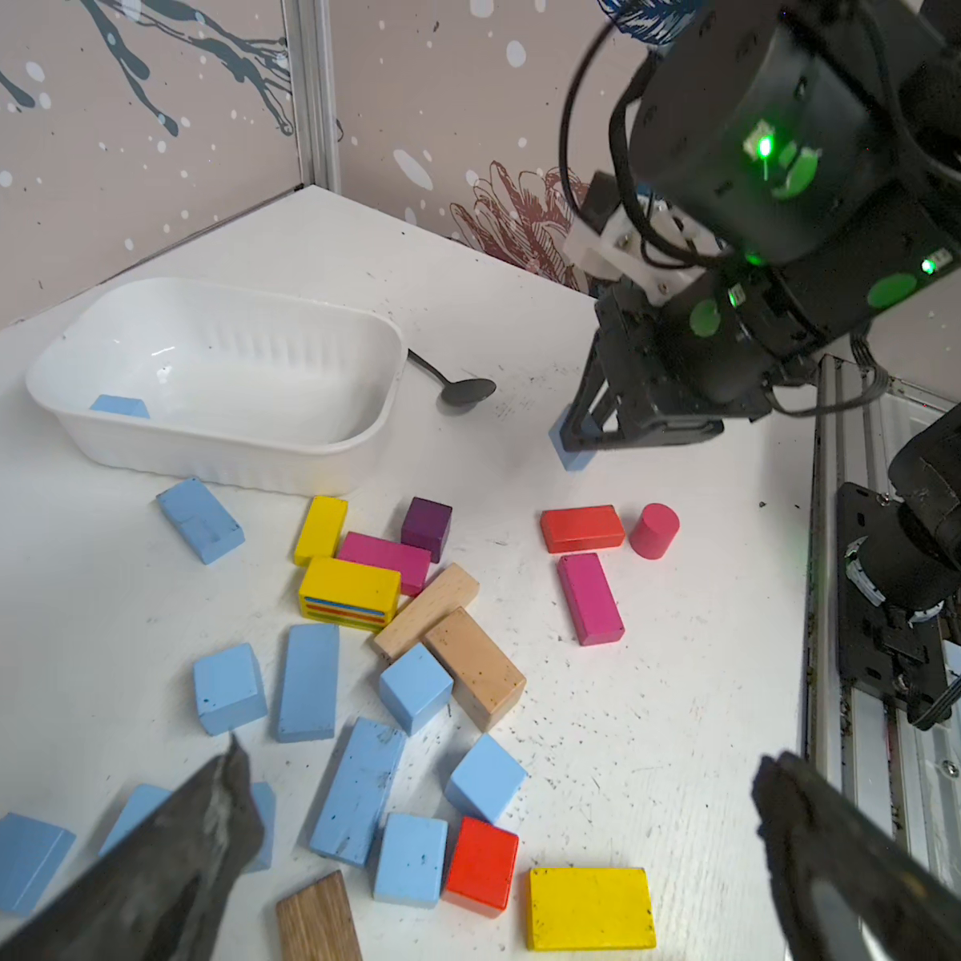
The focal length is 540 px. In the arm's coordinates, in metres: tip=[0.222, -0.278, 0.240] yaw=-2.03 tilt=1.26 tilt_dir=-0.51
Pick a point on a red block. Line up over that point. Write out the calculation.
Red block: pixel (480, 878)
Spot straight below the gripper: (438, 948)
Gap right in the picture ≈ 0.017 m
Gap up in the picture ≈ 0.020 m
Picture right, in the arm's axes = (cos(yaw), sin(yaw)) = (cos(-2.03), sin(-2.03)) = (-0.443, -0.896)
Picture up, in the arm's axes = (-sin(yaw), cos(yaw)) = (0.896, -0.443)
Move = gap right · picture right + gap up · picture up = 0.017 · (-0.443, -0.896) + 0.020 · (0.896, -0.443) = (0.010, -0.024) m
Goal = tip + move = (0.222, -0.278) + (0.010, -0.024) = (0.232, -0.302) m
Distance to move = √(0.010² + (-0.024)²) = 0.026 m
Lined up before moving (within 0.02 m)? 0.026 ≥ 0.02, so no
